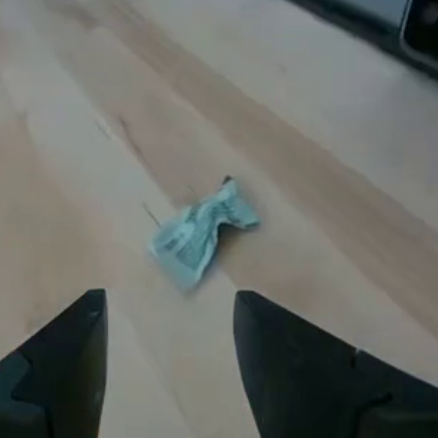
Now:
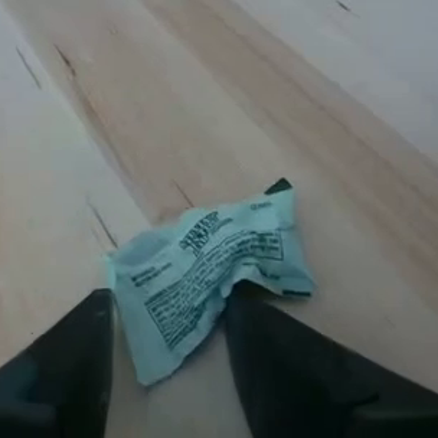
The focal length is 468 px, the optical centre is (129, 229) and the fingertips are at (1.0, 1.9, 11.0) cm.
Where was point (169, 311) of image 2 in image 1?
[188, 255]
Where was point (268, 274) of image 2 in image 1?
[230, 222]
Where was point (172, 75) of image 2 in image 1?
[183, 125]
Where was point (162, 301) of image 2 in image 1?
[183, 252]
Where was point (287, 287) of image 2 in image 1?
[245, 223]
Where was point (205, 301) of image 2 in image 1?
[205, 242]
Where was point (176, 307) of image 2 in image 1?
[191, 251]
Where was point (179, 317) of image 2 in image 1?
[193, 254]
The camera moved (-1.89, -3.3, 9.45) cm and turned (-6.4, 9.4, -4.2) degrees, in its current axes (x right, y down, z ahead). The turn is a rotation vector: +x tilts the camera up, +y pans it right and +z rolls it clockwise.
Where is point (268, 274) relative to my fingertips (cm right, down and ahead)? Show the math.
Match in image 1: (230, 222)
Lens distortion: small
With the camera's turn undone = (230, 222) rotated by (6.4, -9.4, 4.2) degrees = (154, 175)
Disparity in x = 154 - 268 = -114 px
Pixels from centre = 154 - 129 = 25 px
Depth = (focal length * move right - pixels from centre * move ahead) / disparity = (468 * (-1.89) - 25 * 9.45) / (-114) = (-884.52 - 236.25) / (-114) = -1120.77 / (-114) = 9.8 cm
Right of the camera = (x - centre x) * depth / focal length = (268 - 129) * 9.8 / 468 = 2.9 cm
Down from the camera = (y - centre y) * depth / focal length = (274 - 229) * 9.8 / 468 = 0.9 cm
Offset = (right, down, depth) - fingertips = (2.9, 0.9, 9.8) - (1.0, 1.9, 11.0) = (1.9, -1.0, -1.2) cm
If I closed now, would that point be between the fingertips? maybe
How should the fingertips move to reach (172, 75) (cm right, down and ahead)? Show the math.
Match in image 1: (183, 125)
Lens distortion: small
With the camera's turn undone = (183, 125) rotated by (6.4, -9.4, 4.2) degrees = (116, 71)
Disparity in x = 116 - 172 = -56 px
Pixels from centre = 116 - 129 = -13 px
Depth = (focal length * move right - pixels from centre * move ahead) / disparity = (468 * (-1.89) - (-13) * 9.45) / (-56) = (-884.52 - (-122.85)) / (-56) = -761.67 / (-56) = 13.6 cm
Right of the camera = (x - centre x) * depth / focal length = (172 - 129) * 13.6 / 468 = 1.2 cm
Down from the camera = (y - centre y) * depth / focal length = (75 - 229) * 13.6 / 468 = -4.5 cm
Offset = (right, down, depth) - fingertips = (1.2, -4.5, 13.6) - (1.0, 1.9, 11.0) = (0.2, -6.4, 2.6) cm
If I closed now, would that point be between the fingertips? no
